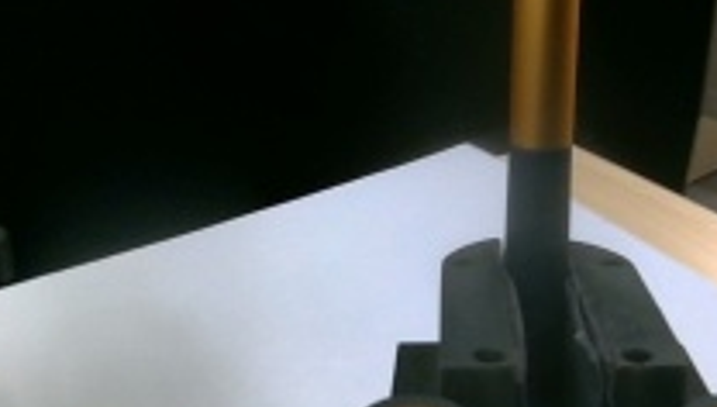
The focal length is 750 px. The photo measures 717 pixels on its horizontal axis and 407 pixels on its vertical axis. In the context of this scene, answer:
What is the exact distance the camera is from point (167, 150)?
34.59 inches

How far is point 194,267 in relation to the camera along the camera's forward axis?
0.555 m

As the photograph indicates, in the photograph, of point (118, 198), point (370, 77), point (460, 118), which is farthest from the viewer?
point (460, 118)

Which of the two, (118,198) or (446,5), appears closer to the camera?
(118,198)

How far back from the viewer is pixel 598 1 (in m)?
1.145

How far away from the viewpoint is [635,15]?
46.83 inches

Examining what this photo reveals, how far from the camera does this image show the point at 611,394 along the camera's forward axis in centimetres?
7.1

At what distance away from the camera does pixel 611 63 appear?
1.202 meters

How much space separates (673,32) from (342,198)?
880mm

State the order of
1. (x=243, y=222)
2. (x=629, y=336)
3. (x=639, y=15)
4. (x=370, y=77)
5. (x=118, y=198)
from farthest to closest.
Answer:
1. (x=639, y=15)
2. (x=370, y=77)
3. (x=118, y=198)
4. (x=243, y=222)
5. (x=629, y=336)

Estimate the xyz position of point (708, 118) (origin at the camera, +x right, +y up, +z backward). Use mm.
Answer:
(903, 222, -1847)

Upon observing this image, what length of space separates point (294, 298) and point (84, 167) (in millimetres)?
441

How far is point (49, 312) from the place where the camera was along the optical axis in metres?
0.530

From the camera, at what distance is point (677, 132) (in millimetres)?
1337

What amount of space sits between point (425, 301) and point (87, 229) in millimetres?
523

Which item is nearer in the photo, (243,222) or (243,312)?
(243,312)

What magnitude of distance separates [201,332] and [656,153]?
108.5 centimetres

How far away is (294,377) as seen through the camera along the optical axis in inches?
16.71

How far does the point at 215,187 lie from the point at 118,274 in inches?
14.29

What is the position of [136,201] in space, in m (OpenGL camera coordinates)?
(-0.245, 0.000, -0.883)

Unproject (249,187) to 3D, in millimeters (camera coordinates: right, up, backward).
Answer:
(-127, 17, -936)

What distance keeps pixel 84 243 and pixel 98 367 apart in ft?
1.438
